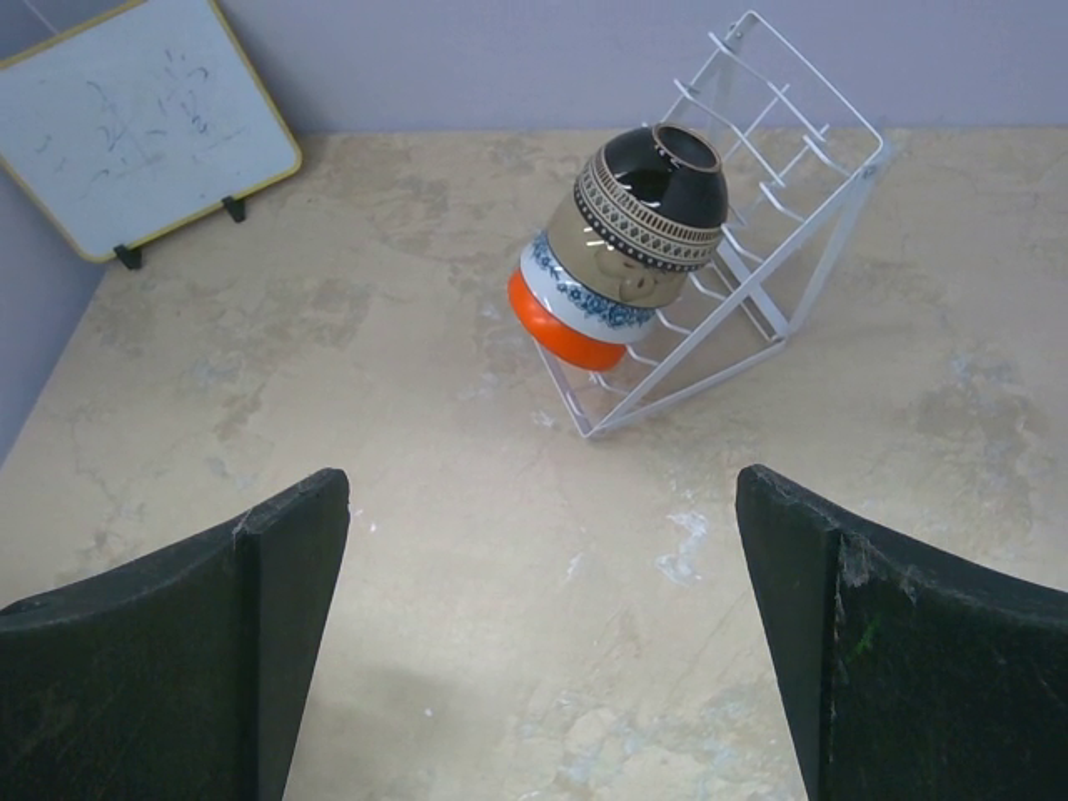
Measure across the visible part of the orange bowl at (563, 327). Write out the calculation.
Actual size ≈ 10.2 cm
Edge pixels: (507, 290), (613, 368)
Size in the image = √((613 - 507)² + (368 - 290)²) = 132 px
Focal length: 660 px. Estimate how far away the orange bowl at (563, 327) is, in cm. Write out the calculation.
Depth = focal length × actual size / size in the image = 660 × 10.2 / 132 = 51.0 cm
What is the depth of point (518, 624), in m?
0.528
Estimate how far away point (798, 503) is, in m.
0.113
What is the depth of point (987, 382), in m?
0.515
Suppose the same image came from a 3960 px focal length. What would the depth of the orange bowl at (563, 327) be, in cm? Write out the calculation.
Depth = focal length × actual size / size in the image = 3960 × 10.2 / 132 = 306.0 cm
